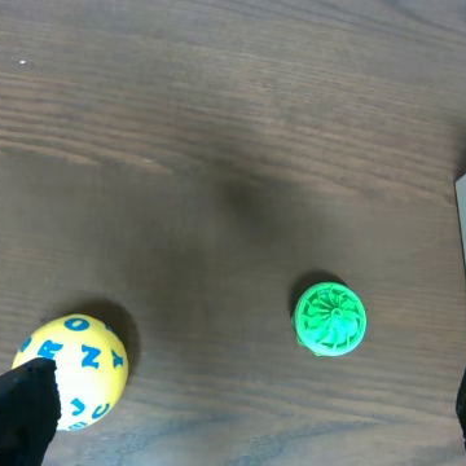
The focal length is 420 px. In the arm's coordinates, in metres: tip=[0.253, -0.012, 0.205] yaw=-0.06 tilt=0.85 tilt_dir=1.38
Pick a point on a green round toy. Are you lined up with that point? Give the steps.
Green round toy: pixel (329, 315)
Going straight down, the gripper lands at: (205, 397)
Gap right in the image ≈ 0.083 m
Gap up in the image ≈ 0.054 m
Image right, in the arm's axes = (cos(yaw), sin(yaw)) = (cos(-0.06), sin(-0.06)) = (0.998, -0.060)
Image up, in the arm's axes = (-sin(yaw), cos(yaw)) = (0.060, 0.998)
Move = gap right × image right + gap up × image up = 0.083 × (0.998, -0.060) + 0.054 × (0.060, 0.998) = (0.086, 0.049) m
Target = tip + move = (0.253, -0.012) + (0.086, 0.049) = (0.339, 0.037) m
Distance to move = √(0.086² + 0.049²) = 0.099 m
Lined up (within 0.02 m)? 0.099 ≥ 0.02, so no
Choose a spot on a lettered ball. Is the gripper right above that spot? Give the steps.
Lettered ball: pixel (75, 341)
Going straight down, the gripper lands at: (205, 397)
Gap right in the image ≈ -0.079 m
Gap up in the image ≈ 0.028 m
Image right, in the arm's axes = (cos(yaw), sin(yaw)) = (cos(-0.06), sin(-0.06)) = (0.998, -0.060)
Image up, in the arm's axes = (-sin(yaw), cos(yaw)) = (0.060, 0.998)
Move = gap right × image right + gap up × image up = -0.079 × (0.998, -0.060) + 0.028 × (0.060, 0.998) = (-0.077, 0.033) m
Target = tip + move = (0.253, -0.012) + (-0.077, 0.033) = (0.176, 0.021) m
Distance to move = √((-0.077)² + 0.033²) = 0.084 m
Lined up (within 0.02 m)? 0.084 ≥ 0.02, so no
